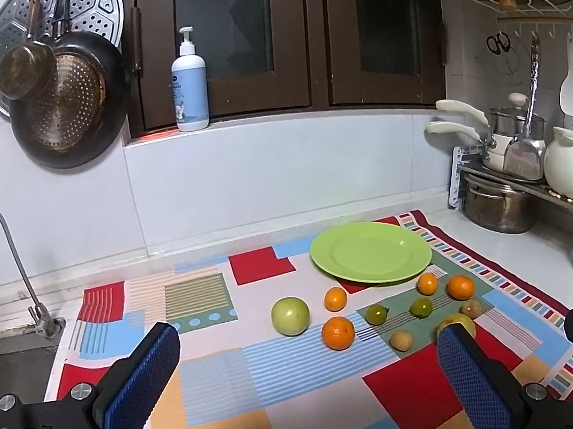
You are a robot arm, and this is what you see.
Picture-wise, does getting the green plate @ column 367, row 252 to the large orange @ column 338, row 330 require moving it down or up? down
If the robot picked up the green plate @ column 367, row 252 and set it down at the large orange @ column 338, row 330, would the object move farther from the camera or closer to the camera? closer
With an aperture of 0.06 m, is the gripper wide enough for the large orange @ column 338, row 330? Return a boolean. true
